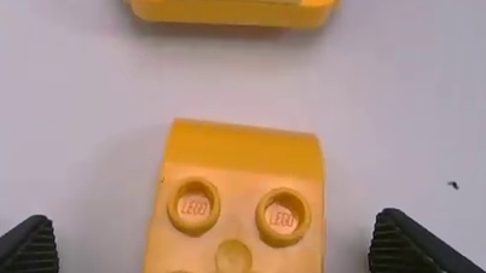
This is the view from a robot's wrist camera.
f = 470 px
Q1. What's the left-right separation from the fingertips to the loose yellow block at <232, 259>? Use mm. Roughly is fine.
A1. right by 3 mm

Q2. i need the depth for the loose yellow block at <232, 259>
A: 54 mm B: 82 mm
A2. B

